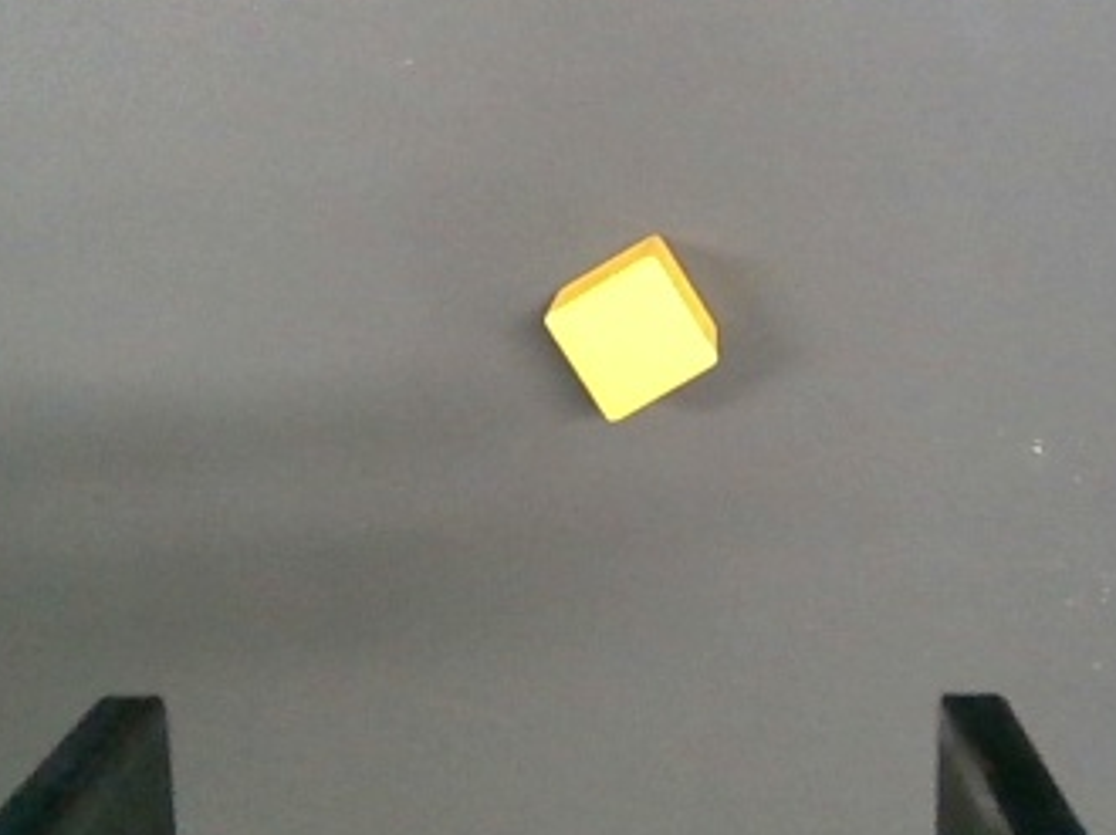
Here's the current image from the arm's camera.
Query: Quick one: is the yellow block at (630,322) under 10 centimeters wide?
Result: yes
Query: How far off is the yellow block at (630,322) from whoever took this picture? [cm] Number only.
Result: 51.2
